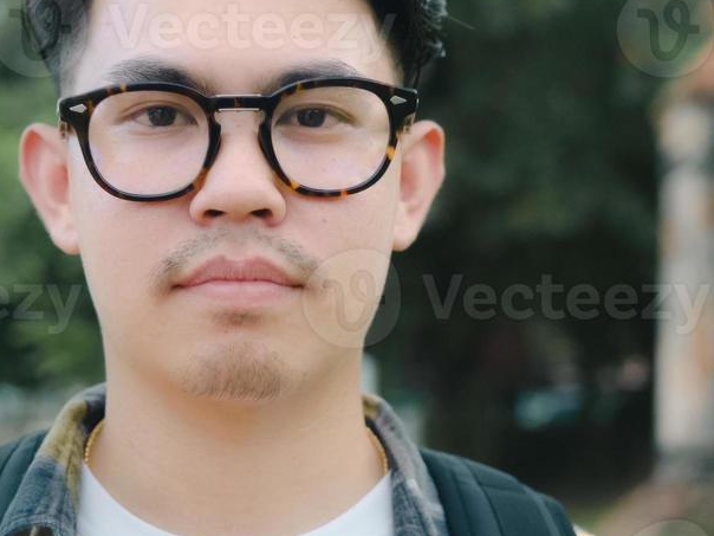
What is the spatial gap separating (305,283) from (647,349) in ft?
50.2

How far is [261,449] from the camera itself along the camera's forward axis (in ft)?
6.04

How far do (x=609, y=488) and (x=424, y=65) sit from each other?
14085mm

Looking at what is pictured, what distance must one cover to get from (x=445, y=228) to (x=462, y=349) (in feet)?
8.60

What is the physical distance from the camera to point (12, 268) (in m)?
10.9

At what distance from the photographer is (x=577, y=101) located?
13.7 metres

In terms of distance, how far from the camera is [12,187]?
411 inches

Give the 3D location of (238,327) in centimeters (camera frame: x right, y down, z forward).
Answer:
(-16, 8, 174)

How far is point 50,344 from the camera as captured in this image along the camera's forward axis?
10.4m

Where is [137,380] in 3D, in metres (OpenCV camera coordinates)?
(-0.32, 0.16, 1.84)

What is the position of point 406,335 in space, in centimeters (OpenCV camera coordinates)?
(60, 84, 1604)

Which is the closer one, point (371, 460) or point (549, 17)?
point (371, 460)

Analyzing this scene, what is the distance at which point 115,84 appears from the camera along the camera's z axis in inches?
71.4

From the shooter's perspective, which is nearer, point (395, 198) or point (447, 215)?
point (395, 198)

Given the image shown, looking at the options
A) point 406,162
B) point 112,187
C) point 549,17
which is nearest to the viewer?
point 112,187

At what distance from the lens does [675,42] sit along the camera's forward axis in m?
12.0

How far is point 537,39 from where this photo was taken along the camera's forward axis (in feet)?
43.7

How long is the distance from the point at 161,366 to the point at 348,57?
527mm

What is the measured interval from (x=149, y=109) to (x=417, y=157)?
51 cm

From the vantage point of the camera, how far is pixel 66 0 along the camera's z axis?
201cm

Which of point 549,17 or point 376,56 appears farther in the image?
point 549,17

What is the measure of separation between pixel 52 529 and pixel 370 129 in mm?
729

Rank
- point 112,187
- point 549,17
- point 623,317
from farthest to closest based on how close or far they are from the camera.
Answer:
1. point 623,317
2. point 549,17
3. point 112,187
